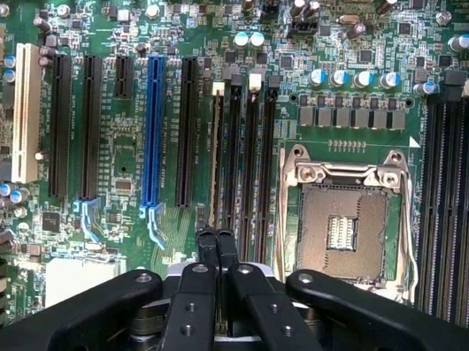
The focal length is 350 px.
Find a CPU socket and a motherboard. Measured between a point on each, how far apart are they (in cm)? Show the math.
CPU socket: pixel (345, 232), depth: about 20.5 cm
Motherboard: pixel (126, 148), depth: about 22.0 cm
Difference in the image plane: about 14.1 cm
Depth difference = 22.0 - 20.5 = 1.5 cm
Total distance = sqrt(difference in the image plane^2 + depth difference^2) = sqrt(14.1^2 + 1.5^2) = 14.2 cm
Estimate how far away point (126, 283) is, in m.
0.10
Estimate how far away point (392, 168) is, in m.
0.20
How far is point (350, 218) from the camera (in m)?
0.20
